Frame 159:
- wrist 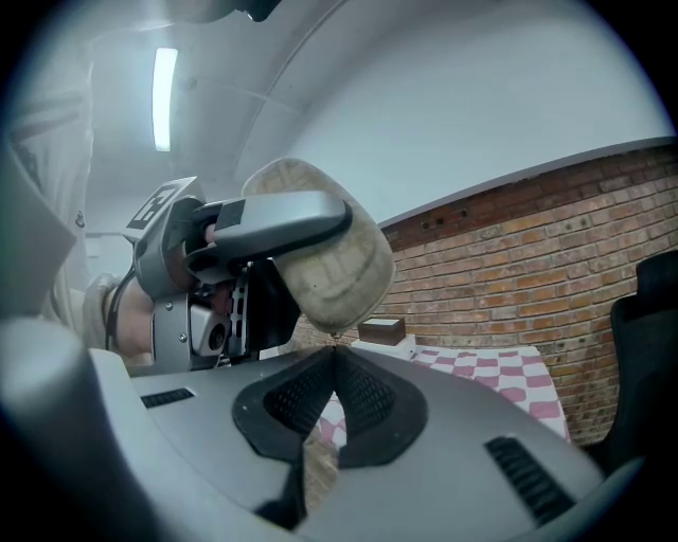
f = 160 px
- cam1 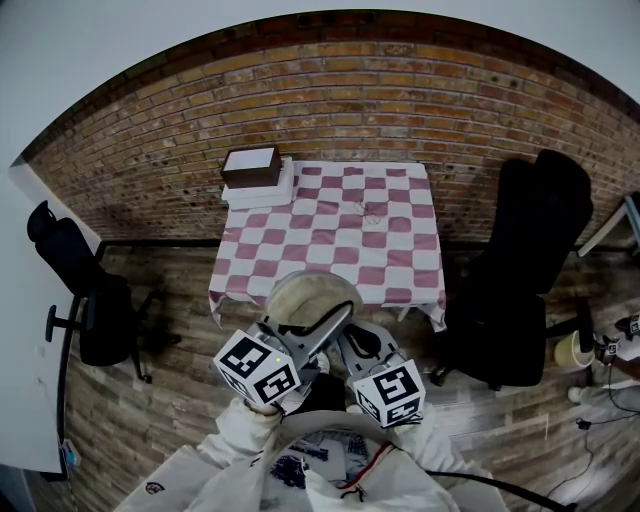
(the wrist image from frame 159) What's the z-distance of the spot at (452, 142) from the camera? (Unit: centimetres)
50.0 centimeters
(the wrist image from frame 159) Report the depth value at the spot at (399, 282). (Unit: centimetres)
86.2 centimeters
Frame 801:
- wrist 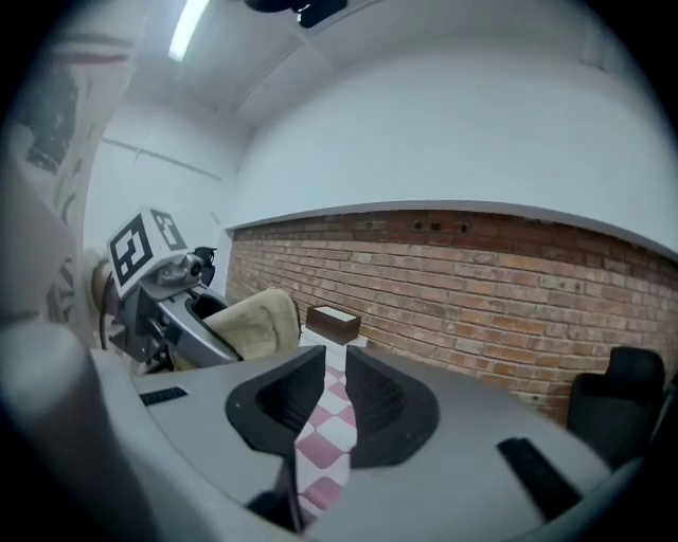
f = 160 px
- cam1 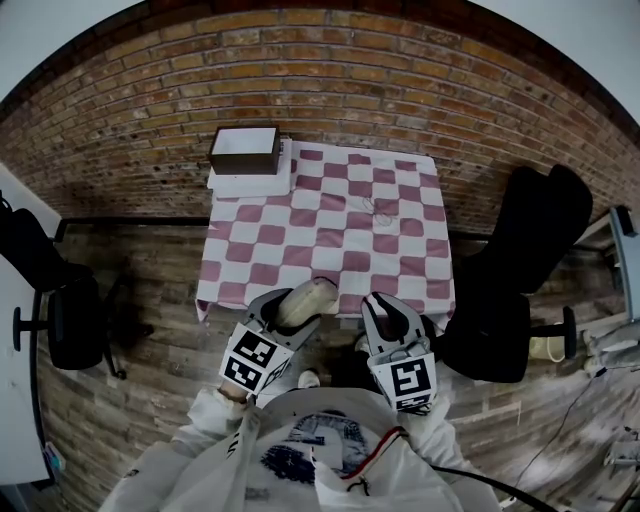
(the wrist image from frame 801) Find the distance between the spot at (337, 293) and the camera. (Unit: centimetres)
87.4 centimeters
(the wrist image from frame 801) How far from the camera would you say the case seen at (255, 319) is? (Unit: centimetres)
13.5 centimeters
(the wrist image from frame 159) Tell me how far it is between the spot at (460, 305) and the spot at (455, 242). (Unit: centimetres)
29.6 centimeters
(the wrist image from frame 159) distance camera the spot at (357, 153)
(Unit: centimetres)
89.7 centimeters
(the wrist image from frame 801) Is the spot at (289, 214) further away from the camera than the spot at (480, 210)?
Yep
